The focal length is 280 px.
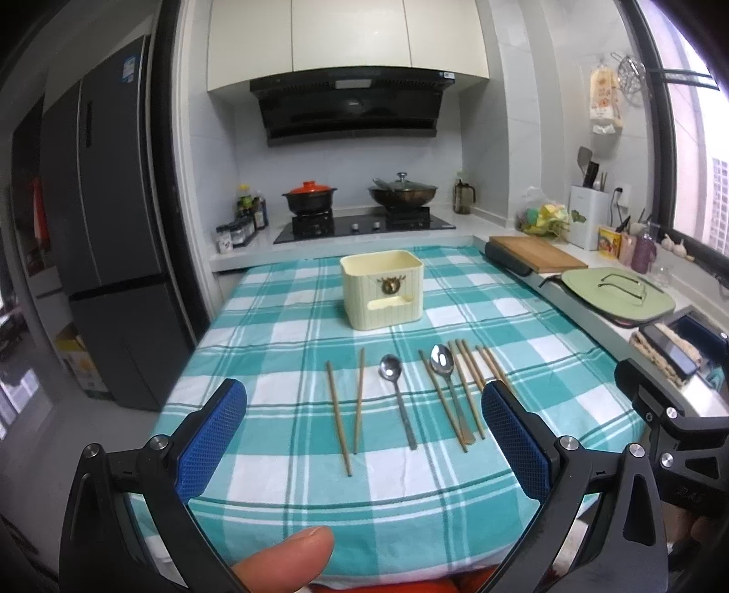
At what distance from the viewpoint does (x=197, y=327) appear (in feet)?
3.23

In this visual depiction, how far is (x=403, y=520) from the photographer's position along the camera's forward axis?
0.23m

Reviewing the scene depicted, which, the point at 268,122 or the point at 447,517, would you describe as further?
the point at 268,122

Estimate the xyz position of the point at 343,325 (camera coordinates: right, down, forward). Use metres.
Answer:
(-0.040, 0.051, 0.595)

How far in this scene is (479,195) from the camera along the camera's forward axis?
1287mm

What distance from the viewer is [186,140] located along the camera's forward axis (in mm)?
708

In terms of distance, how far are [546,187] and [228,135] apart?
152.1 centimetres

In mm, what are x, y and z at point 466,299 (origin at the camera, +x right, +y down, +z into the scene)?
(257, -4, 658)

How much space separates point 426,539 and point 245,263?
98.0cm

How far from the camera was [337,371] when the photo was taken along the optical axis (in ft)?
1.53

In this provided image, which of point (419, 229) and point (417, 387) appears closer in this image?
point (417, 387)

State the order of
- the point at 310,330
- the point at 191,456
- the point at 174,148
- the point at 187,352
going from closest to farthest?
the point at 191,456 → the point at 310,330 → the point at 174,148 → the point at 187,352

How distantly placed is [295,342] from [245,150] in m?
1.24

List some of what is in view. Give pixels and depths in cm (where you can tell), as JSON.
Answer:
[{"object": "teal checked tablecloth", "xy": [273, 319], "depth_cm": 63.6}, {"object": "cream utensil holder", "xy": [382, 288], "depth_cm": 53.9}, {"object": "fridge", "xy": [114, 251]}]

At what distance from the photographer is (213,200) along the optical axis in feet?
3.26

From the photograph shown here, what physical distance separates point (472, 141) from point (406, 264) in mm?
1074

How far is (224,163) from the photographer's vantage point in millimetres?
1082

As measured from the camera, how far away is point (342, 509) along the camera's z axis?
9.64 inches
